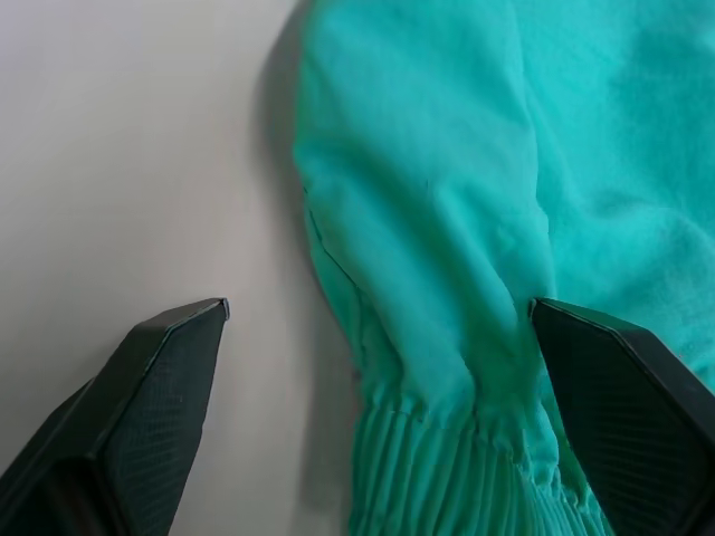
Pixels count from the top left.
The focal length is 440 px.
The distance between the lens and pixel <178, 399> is 2.9 inches.
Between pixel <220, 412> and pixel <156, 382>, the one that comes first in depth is pixel <156, 382>.
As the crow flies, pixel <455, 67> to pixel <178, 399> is 3.5 inches.
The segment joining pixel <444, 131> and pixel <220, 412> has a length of 3.0 inches.
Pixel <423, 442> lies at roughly 3.5 inches from the camera.
